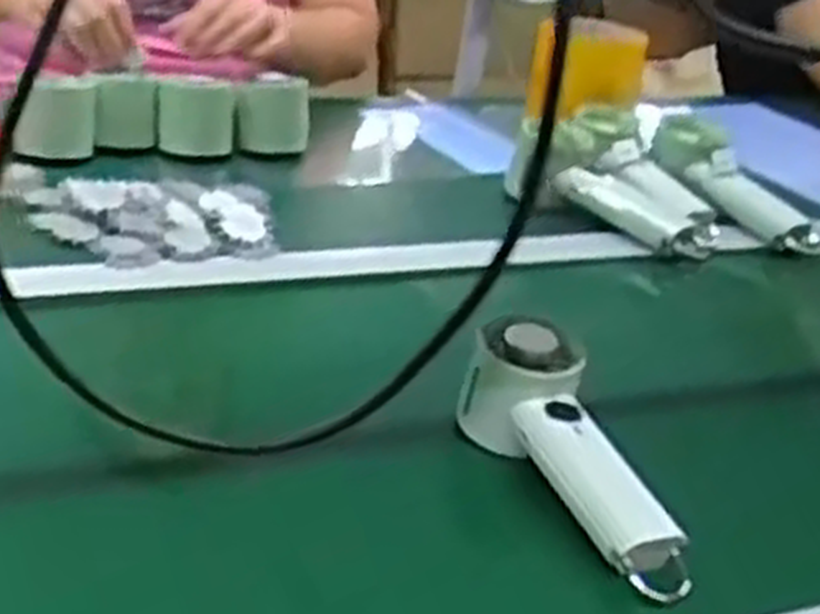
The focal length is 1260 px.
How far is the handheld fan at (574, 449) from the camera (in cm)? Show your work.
Edges: (464, 377), (691, 583)
Real span ≈ 16.5 cm
Span in pixels = √((691 - 464)² + (583 - 377)²) = 307 px
Depth = focal length · real span / span in pixels = 1260 · 16.5 / 307 = 67.7 cm
